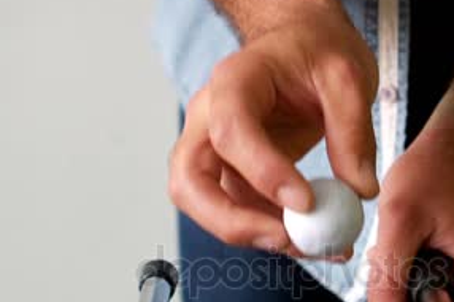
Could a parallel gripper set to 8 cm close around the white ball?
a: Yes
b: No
a

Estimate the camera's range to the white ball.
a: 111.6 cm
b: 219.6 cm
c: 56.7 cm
c

